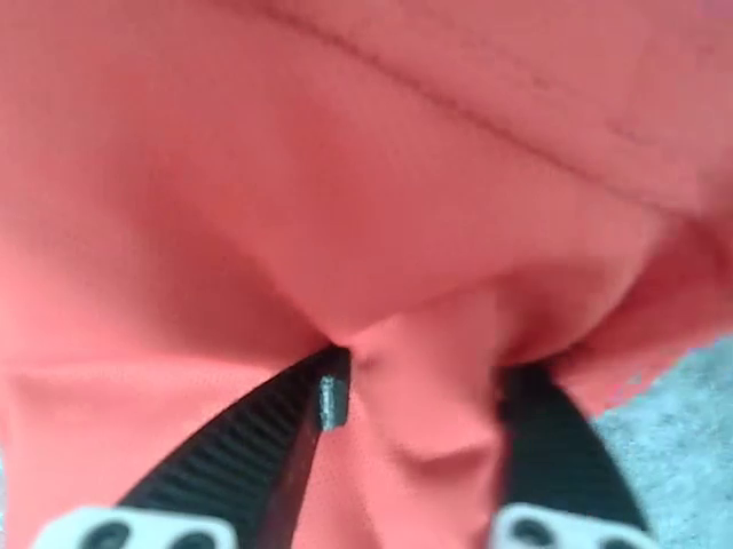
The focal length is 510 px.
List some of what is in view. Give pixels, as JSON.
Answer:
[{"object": "red shirt", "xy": [345, 172]}]

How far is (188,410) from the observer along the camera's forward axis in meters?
0.15

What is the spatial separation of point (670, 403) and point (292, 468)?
93mm

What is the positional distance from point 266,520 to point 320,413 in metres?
0.04

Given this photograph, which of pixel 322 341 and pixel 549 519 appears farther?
pixel 322 341

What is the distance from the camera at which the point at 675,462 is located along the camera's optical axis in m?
0.14

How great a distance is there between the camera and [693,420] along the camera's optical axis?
13.3cm

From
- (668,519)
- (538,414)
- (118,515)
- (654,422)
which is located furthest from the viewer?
(668,519)

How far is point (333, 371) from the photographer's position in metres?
0.12

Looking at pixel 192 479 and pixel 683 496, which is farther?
pixel 683 496

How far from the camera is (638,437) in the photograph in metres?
0.13

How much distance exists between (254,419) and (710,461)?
4.92 inches

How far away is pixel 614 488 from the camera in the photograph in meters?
0.09

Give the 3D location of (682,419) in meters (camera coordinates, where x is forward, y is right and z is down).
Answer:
(0.132, 0.077, 0.037)

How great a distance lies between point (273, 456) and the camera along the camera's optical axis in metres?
0.09

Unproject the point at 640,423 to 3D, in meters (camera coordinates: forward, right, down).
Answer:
(0.130, 0.066, 0.037)

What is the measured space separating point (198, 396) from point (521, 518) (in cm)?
9.8

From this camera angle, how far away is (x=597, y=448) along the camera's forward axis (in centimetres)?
9.4
